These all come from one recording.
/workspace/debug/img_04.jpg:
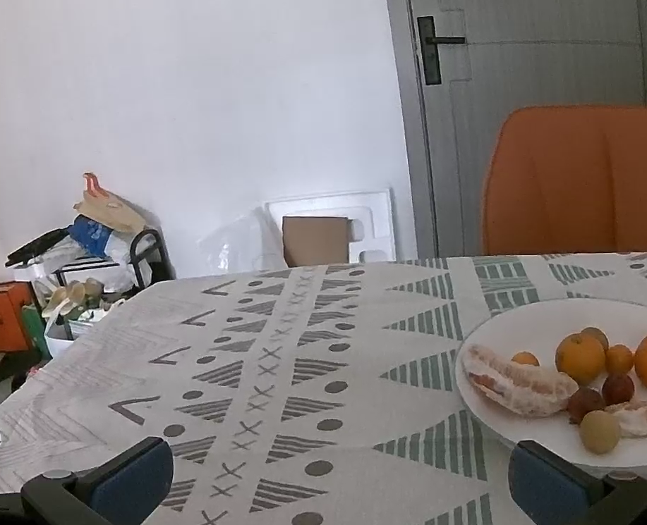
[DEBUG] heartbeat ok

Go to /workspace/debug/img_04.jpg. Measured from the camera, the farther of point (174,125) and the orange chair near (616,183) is point (174,125).
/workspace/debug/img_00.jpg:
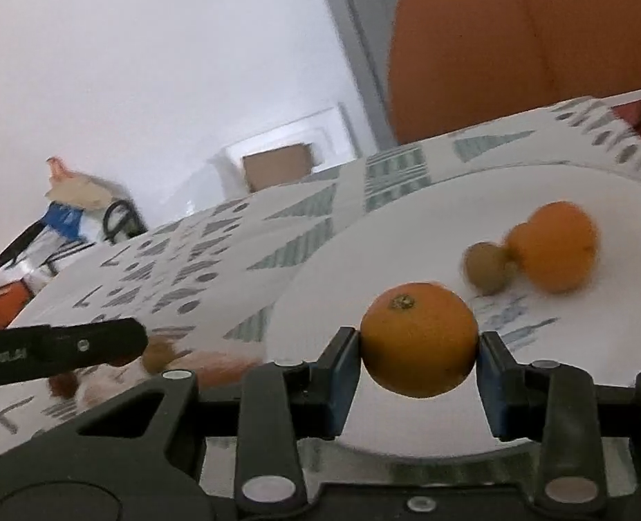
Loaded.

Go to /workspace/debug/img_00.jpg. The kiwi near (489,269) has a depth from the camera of 0.246 meters.
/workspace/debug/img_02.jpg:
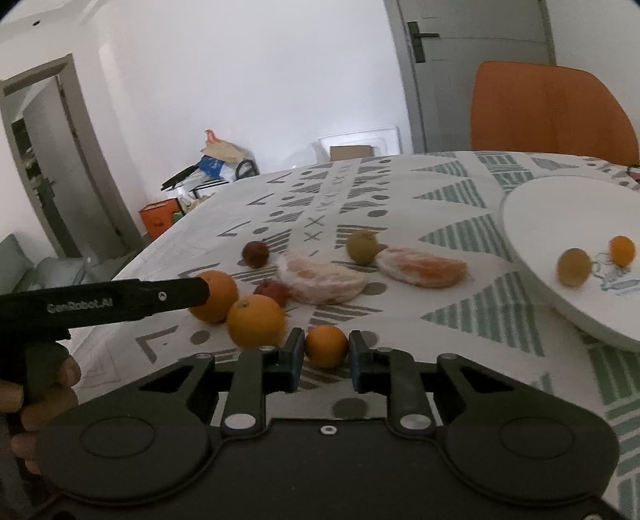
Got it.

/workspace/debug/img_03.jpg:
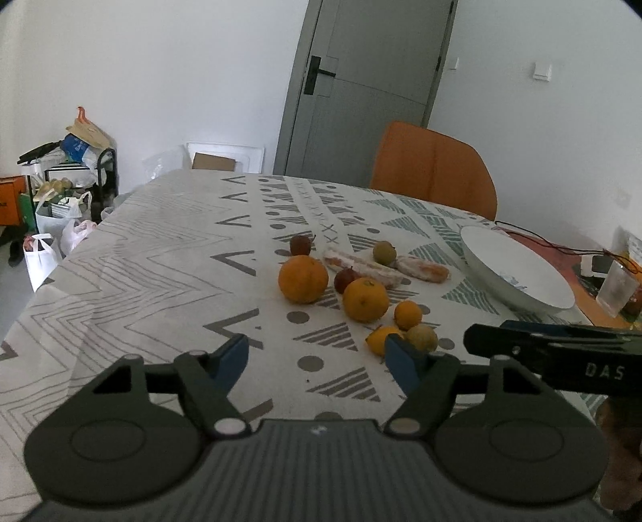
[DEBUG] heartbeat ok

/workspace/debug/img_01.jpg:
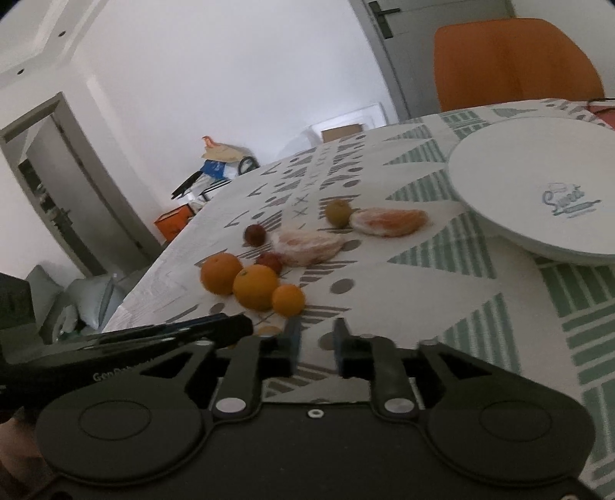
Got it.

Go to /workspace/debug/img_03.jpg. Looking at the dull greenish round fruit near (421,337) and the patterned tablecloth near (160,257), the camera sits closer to the dull greenish round fruit.
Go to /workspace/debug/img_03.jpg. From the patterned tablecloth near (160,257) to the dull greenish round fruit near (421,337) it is 0.238 meters.
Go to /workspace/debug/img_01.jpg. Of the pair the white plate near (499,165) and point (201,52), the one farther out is point (201,52).
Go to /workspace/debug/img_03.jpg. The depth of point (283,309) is 0.238 meters.
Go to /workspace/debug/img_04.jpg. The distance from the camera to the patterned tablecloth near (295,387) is 0.420 meters.
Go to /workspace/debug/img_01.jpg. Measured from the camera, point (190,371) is 0.069 meters away.
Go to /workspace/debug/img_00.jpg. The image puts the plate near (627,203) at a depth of 0.220 meters.
